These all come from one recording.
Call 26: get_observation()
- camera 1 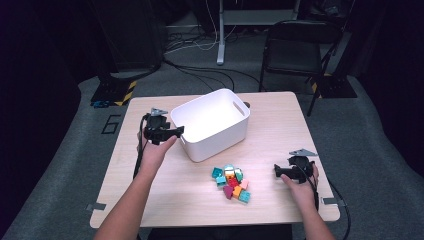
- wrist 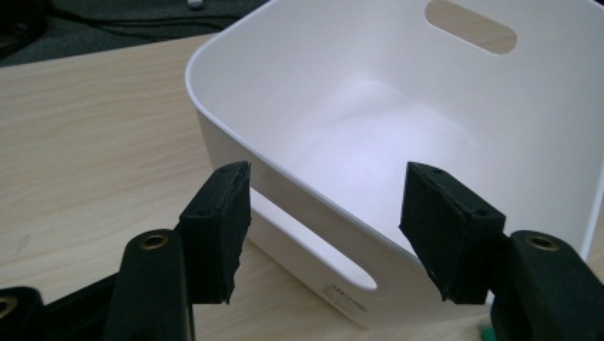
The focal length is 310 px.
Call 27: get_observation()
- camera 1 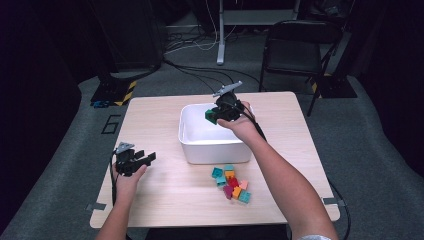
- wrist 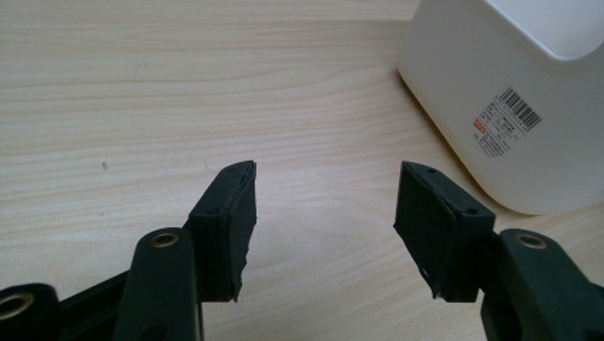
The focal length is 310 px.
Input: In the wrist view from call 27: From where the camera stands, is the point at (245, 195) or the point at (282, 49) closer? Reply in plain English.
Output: Looks like the point at (245, 195).
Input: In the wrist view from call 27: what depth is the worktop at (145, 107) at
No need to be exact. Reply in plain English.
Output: I'd estimate 8 inches.
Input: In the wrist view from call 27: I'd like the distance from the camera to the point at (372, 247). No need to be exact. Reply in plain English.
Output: Its depth is about 7 inches.
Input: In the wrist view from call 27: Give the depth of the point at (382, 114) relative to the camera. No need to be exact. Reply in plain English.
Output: 9 inches from the camera.
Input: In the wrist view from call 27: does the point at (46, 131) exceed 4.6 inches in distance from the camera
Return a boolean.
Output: True
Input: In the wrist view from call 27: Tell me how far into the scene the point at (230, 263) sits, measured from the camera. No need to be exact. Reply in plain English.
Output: Approximately 3 inches.
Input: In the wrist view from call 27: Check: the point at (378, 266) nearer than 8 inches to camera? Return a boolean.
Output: True
